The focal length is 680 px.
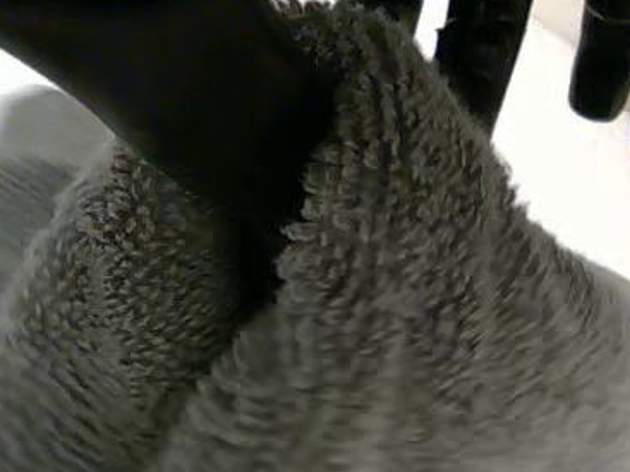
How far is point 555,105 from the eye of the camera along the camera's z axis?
25.20 inches

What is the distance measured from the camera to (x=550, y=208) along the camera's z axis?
0.48 meters

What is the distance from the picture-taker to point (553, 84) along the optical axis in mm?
684

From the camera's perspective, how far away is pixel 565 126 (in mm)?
618

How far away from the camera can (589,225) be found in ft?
1.64

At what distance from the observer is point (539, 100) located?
2.041ft

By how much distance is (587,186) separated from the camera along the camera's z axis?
1.813ft

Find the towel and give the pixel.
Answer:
(423, 459)
